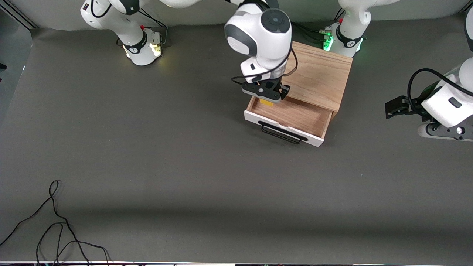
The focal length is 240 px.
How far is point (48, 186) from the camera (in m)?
1.066
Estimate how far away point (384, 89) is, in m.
1.165
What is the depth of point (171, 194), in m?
1.031
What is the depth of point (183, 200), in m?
1.021
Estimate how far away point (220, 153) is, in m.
1.085
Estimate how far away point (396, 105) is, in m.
0.549
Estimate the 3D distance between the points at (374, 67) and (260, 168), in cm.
77.3
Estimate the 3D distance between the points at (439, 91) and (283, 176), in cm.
67.9
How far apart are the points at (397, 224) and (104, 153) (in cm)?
127.9
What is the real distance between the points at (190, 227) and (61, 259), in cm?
51.6
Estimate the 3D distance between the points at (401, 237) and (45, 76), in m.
1.824
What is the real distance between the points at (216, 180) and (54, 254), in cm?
68.2
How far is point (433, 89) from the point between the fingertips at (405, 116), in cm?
15.4
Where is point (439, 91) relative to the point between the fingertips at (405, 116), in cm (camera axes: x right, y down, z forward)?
-7.6, -3.1, -19.6
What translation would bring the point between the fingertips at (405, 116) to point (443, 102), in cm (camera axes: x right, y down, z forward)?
-7.3, -1.1, -20.1
